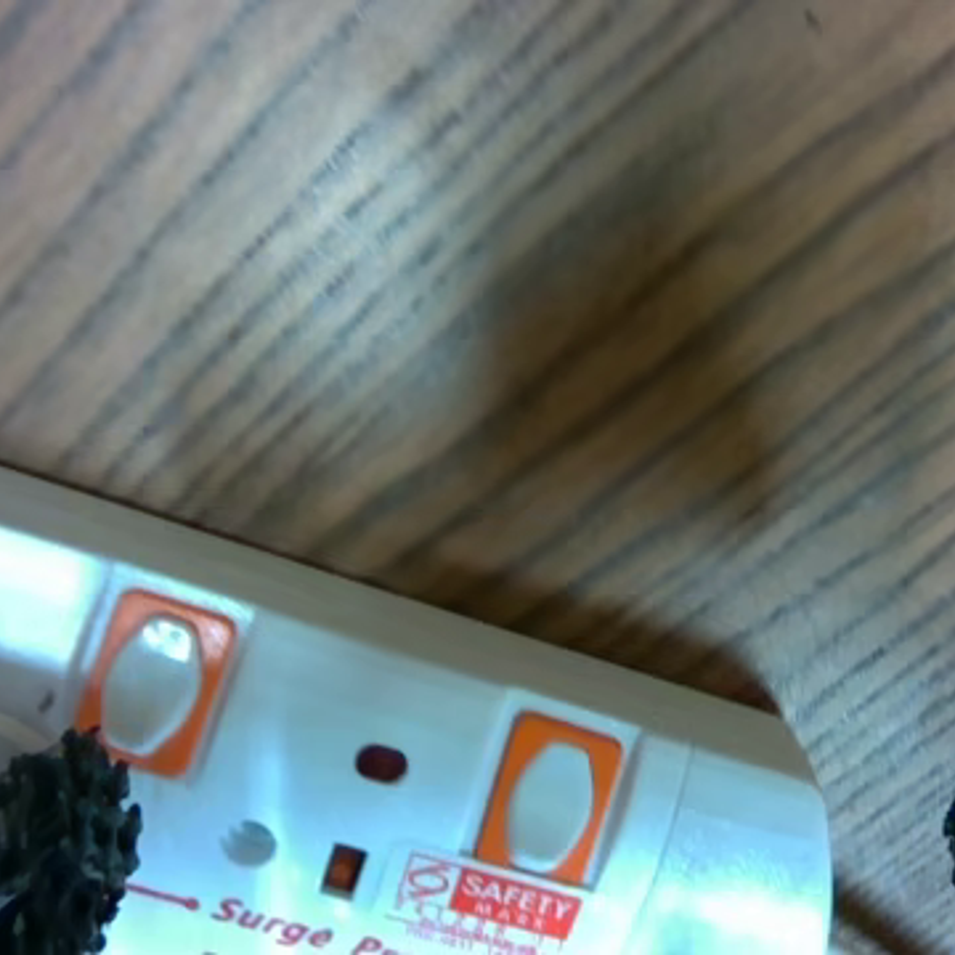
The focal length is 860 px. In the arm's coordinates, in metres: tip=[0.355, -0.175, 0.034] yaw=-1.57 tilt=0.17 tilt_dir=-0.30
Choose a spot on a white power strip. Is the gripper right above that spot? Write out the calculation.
White power strip: pixel (428, 786)
Going straight down, the gripper lands at: (551, 693)
Offset right in the image ≈ -0.016 m
Offset up in the image ≈ -0.011 m
Image right, in the arm's axes = (cos(yaw), sin(yaw)) = (cos(-1.57), sin(-1.57)) = (0.001, -1.000)
Image up, in the arm's axes = (-sin(yaw), cos(yaw)) = (1.000, 0.001)
Move = offset right × image right + offset up × image up = -0.016 × (0.001, -1.000) + (-0.011) × (1.000, 0.001) = (-0.011, 0.016) m
New position = tip + move = (0.355, -0.175) + (-0.011, 0.016) = (0.344, -0.159) m
Length of the move = √((-0.011)² + 0.016²) = 0.019 m
Lined up (within 0.02 m)? 0.019 < 0.02, so yes
